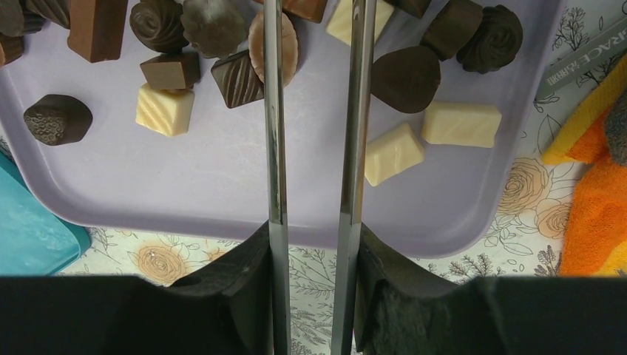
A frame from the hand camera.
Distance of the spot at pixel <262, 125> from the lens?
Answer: 19.0 centimeters.
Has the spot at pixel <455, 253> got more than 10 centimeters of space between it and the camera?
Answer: Yes.
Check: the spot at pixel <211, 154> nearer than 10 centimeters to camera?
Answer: No.
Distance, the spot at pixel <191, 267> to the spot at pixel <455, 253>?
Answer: 20.0 centimeters.
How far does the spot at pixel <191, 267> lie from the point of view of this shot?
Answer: 25.8 centimeters.
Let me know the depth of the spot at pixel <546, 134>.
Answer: 17.5 centimeters.
